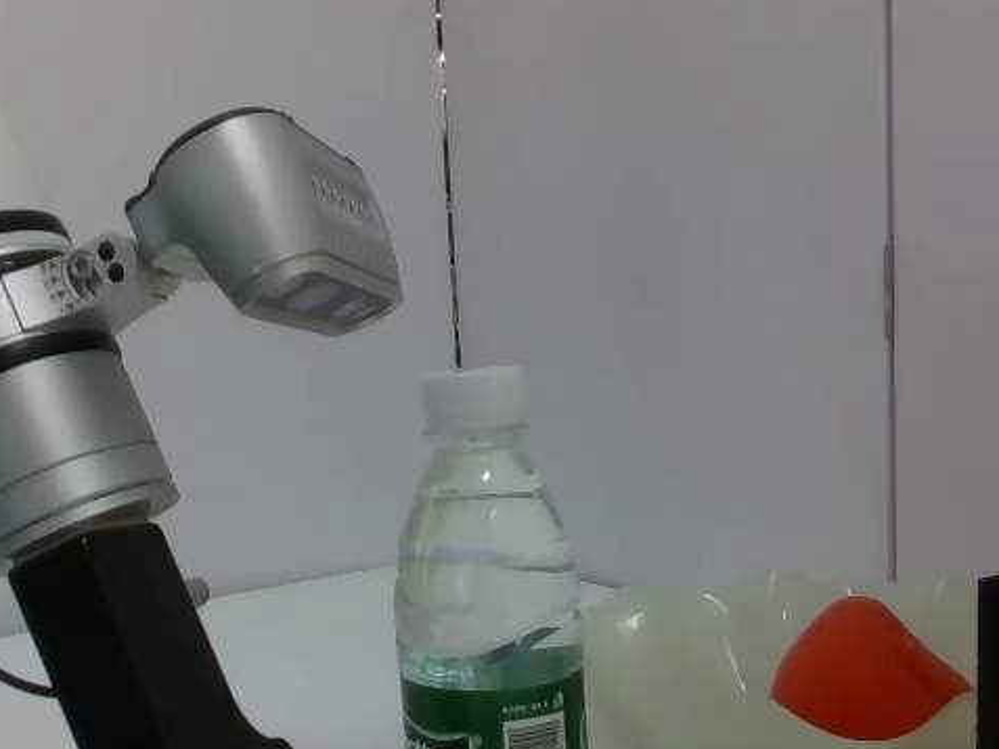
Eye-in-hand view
The estimated width of the bottle cap is 0.7in.
The estimate for the length of the bottle cap is 1.3in.
In this image, the depth of the bottle cap is roughly 15.4in.
